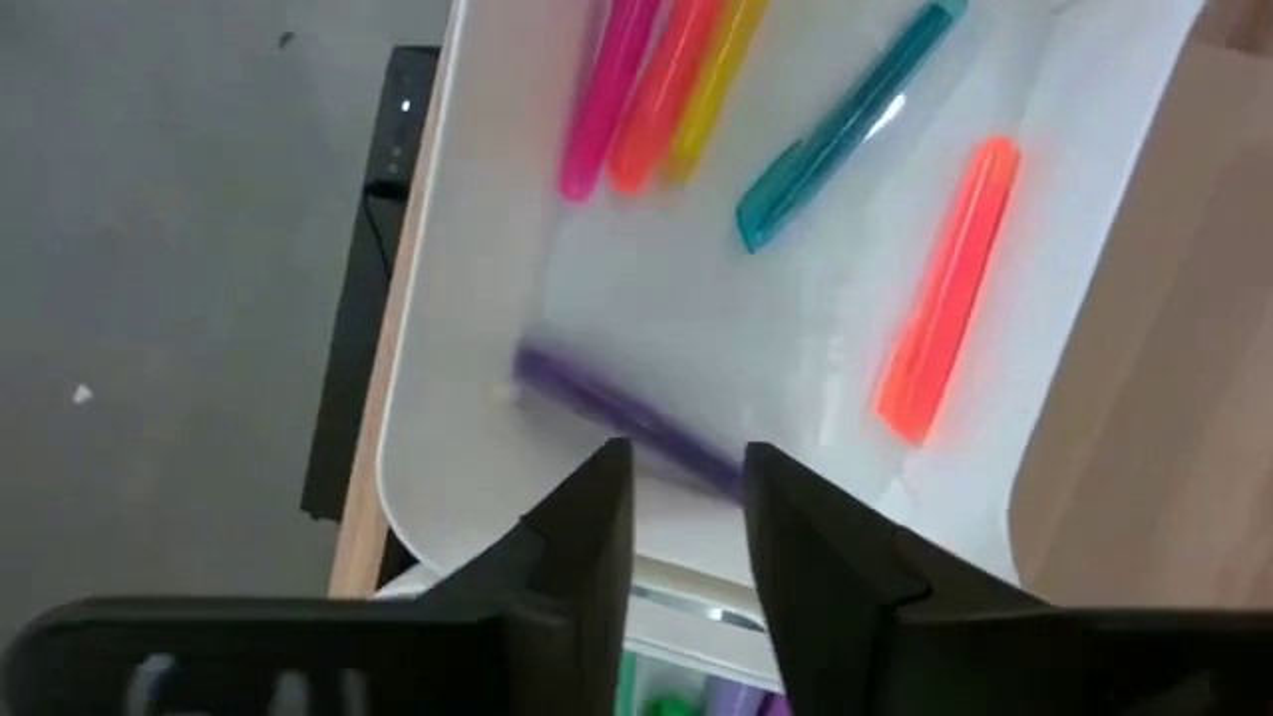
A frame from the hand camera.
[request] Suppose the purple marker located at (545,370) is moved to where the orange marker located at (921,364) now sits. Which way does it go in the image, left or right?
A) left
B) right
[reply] B) right
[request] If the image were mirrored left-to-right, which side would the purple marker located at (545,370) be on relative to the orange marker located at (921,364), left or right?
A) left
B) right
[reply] B) right
